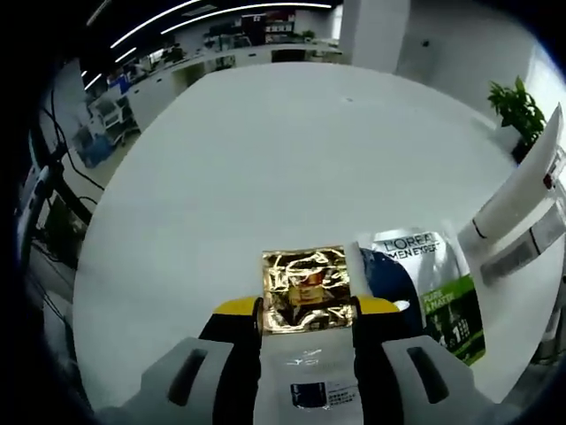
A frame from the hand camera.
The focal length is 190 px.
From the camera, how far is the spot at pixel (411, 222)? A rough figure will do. 0.16m
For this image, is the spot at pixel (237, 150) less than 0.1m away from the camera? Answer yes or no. no
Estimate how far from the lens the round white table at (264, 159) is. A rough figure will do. 0.21m
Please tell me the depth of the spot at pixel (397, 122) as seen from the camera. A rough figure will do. 0.29m
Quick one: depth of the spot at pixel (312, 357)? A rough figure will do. 0.10m
